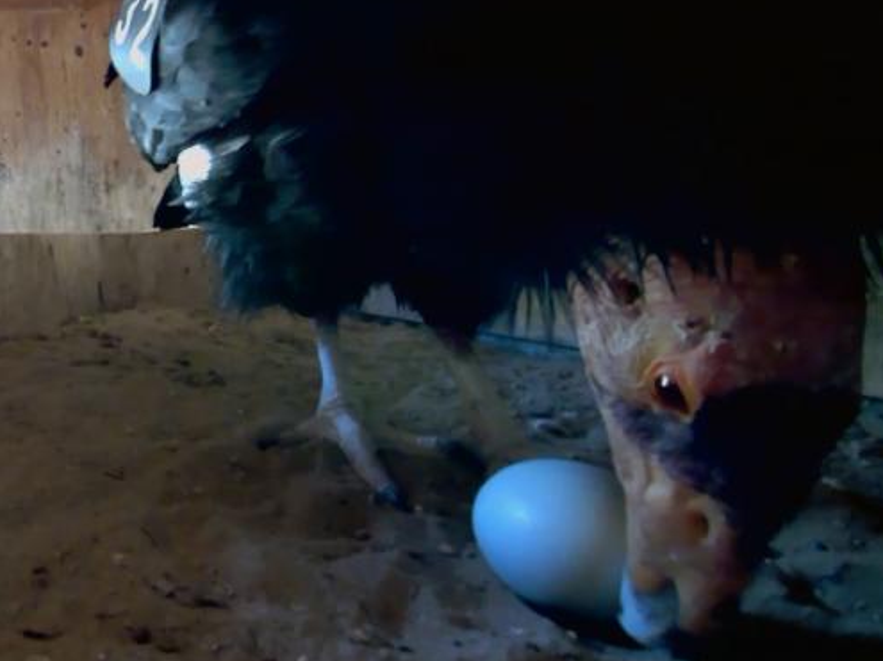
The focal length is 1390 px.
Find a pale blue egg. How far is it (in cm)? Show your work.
Pixel: (555, 533)
Opposite edges: (502, 471), (616, 613)
Span in the image = √((616 − 502)² + (613 − 471)²) = 182 px
True span ≈ 9.7 cm
Depth = focal length × true span / span in the image = 1390 × 9.7 / 182 = 74.1 cm
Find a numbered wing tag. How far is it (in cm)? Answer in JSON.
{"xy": [145, 20], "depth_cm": 106.4}
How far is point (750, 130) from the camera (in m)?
0.69
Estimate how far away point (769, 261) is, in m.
0.65
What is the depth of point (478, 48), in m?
0.82
